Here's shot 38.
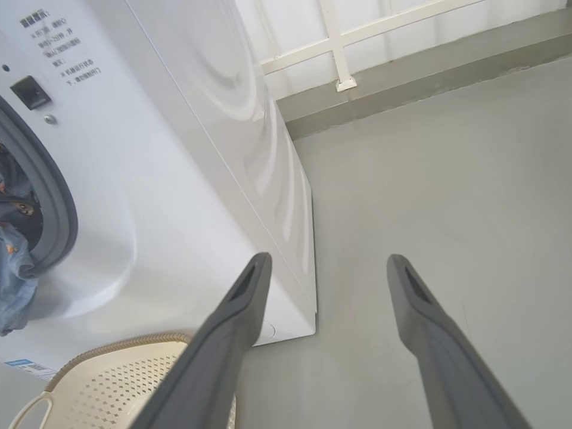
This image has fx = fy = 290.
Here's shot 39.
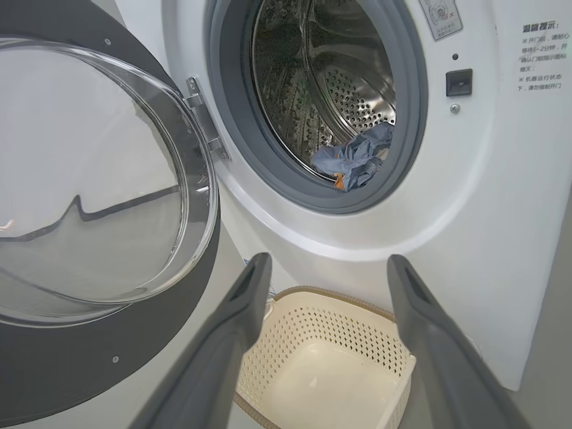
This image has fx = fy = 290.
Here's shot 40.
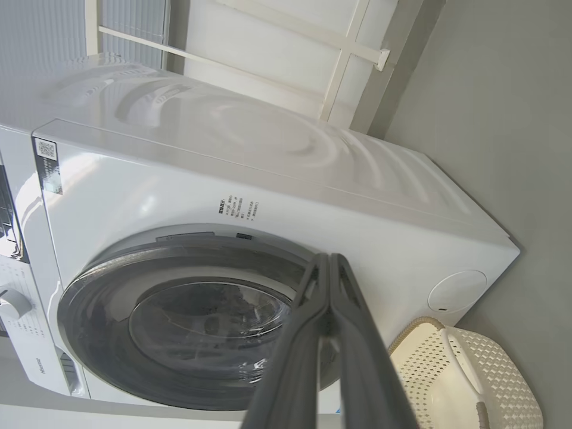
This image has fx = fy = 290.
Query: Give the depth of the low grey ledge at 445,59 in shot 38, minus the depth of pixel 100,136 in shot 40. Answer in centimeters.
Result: 54.3 centimeters
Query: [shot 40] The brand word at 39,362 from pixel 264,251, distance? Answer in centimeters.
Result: around 50.1 centimeters
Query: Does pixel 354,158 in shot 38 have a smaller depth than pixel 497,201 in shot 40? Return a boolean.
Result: false
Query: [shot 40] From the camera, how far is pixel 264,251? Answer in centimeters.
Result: around 35.4 centimeters
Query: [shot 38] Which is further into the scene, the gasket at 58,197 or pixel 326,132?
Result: pixel 326,132
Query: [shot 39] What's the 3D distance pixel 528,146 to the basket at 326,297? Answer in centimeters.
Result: around 38.4 centimeters
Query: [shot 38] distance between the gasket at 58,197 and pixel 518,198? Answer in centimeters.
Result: around 68.3 centimeters
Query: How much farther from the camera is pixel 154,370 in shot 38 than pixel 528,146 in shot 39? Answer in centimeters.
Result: 26.6 centimeters
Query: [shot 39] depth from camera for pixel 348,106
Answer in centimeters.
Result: around 65.5 centimeters
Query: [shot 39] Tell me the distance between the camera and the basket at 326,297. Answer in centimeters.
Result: around 51.3 centimeters
